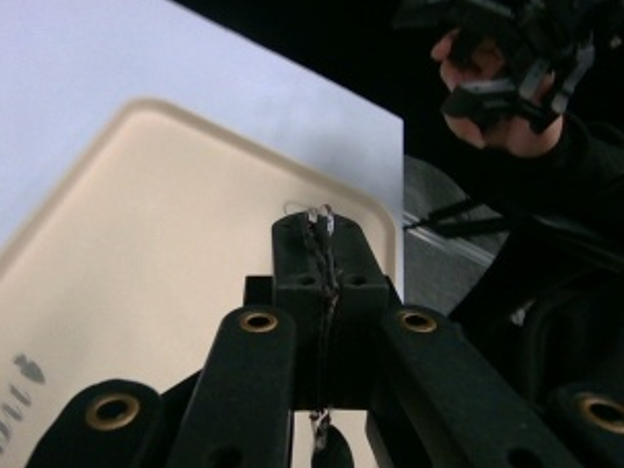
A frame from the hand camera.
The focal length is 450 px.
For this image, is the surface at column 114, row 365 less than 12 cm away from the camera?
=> No
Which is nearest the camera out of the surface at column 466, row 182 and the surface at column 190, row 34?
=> The surface at column 190, row 34 is nearer.
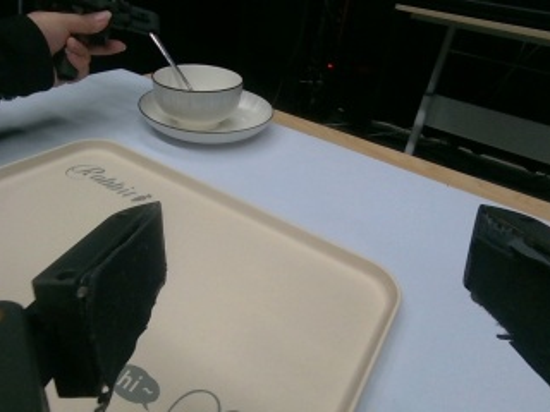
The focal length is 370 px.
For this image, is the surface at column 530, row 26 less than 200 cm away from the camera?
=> Yes
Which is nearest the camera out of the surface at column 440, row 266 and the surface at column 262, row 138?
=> The surface at column 440, row 266 is nearer.
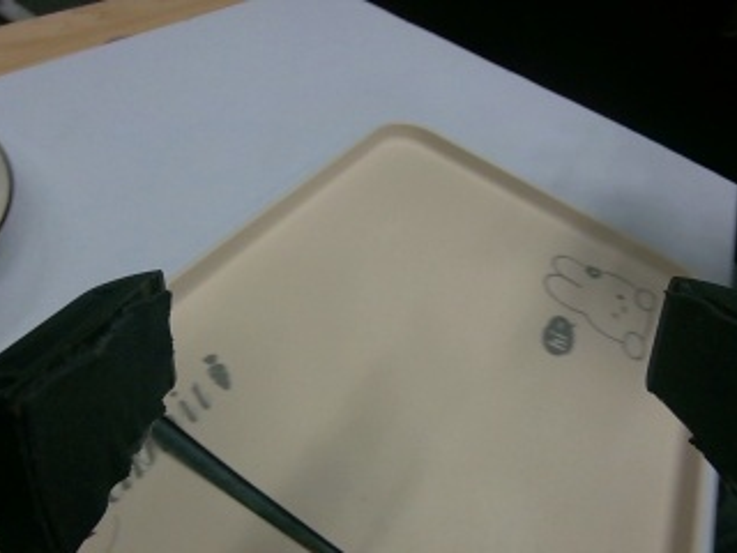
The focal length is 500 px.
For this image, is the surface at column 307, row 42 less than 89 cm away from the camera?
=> Yes
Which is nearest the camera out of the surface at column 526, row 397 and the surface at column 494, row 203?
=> The surface at column 526, row 397 is nearer.
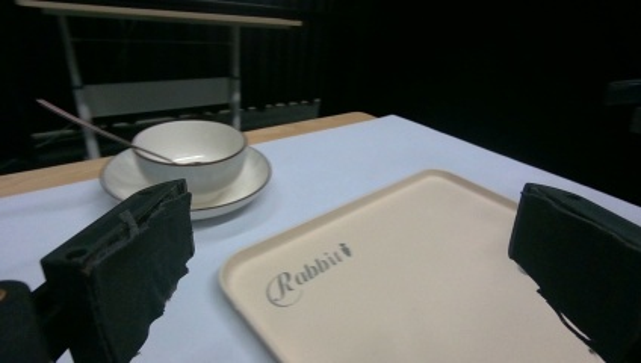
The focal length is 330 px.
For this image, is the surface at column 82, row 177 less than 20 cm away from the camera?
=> No
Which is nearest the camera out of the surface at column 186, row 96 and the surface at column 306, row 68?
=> The surface at column 186, row 96 is nearer.
